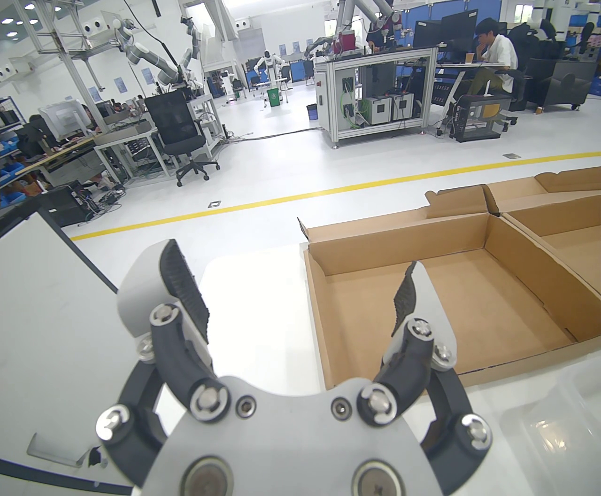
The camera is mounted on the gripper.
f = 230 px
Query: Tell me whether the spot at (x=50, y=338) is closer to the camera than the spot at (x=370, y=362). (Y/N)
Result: N
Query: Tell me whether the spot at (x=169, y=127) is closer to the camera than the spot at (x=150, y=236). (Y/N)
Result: N
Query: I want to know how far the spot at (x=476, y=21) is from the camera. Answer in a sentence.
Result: The spot at (x=476, y=21) appears at a camera distance of 222 cm.
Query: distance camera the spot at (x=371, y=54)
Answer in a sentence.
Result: The camera sees the spot at (x=371, y=54) at a depth of 225 cm.
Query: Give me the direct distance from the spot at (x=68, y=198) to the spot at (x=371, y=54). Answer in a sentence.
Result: distance from the spot at (x=68, y=198) to the spot at (x=371, y=54) is roughly 366 cm
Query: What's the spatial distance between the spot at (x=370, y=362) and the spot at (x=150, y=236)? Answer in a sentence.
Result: The actual distance between the spot at (x=370, y=362) and the spot at (x=150, y=236) is close to 225 cm.
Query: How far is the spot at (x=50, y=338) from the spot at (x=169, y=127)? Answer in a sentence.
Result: Between the spot at (x=50, y=338) and the spot at (x=169, y=127), the distance is 309 cm.
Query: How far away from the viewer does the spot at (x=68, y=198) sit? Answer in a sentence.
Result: The range from the camera to the spot at (x=68, y=198) is 237 cm.
